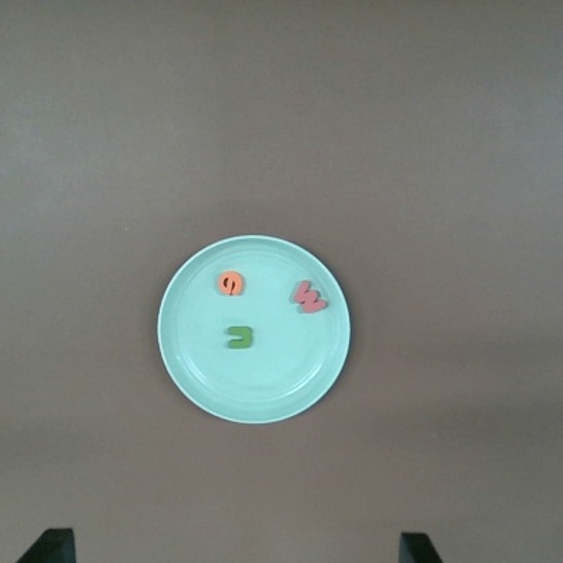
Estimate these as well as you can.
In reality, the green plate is 0.201 m wide.
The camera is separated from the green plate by 0.601 m.
